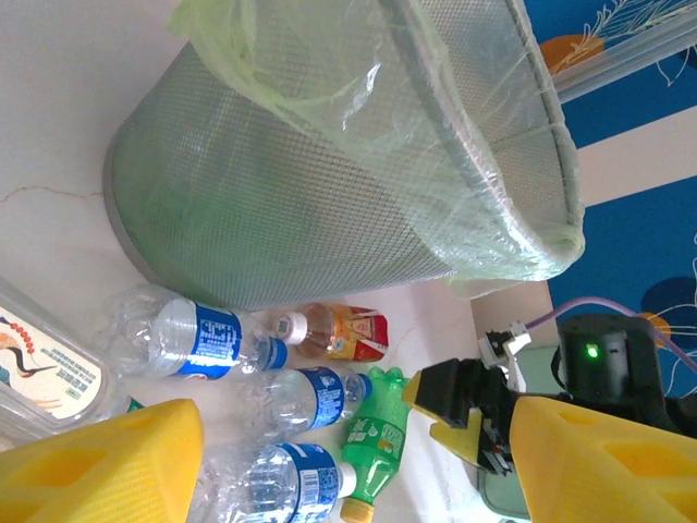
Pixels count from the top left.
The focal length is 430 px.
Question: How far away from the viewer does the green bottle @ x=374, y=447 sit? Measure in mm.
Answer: 422 millimeters from the camera.

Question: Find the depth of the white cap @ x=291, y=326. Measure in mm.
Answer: 397 millimeters.

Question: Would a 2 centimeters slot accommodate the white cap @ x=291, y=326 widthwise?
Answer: no

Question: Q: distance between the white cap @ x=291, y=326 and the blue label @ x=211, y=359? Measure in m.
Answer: Just about 0.102 meters.

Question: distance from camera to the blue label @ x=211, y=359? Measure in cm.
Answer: Looks like 30.6 centimeters.

